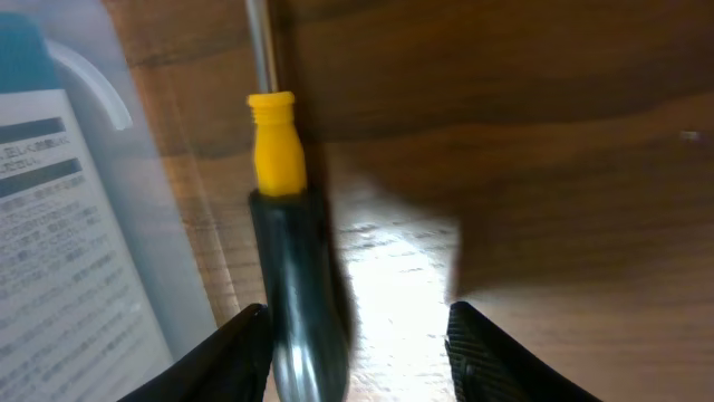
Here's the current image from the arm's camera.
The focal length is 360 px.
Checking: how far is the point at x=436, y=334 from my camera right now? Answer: approx. 10.9 centimetres
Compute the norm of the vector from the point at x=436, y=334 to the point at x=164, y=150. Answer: approx. 9.7 centimetres
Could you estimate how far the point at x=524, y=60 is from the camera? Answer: approx. 7.9 centimetres
